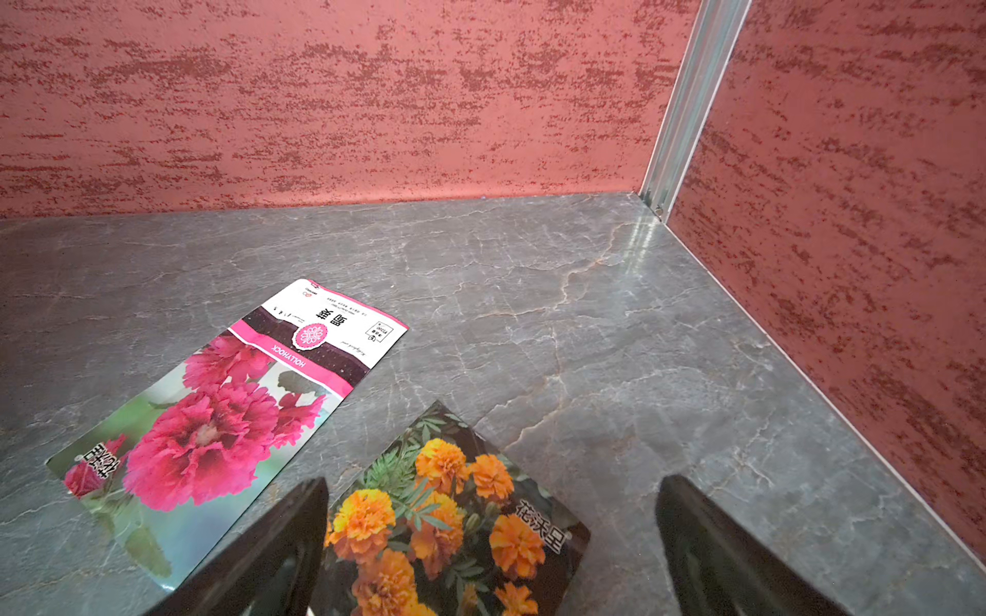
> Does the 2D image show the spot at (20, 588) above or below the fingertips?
Below.
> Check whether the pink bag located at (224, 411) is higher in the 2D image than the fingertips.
Yes.
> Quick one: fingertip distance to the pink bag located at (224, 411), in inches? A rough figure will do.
8in.
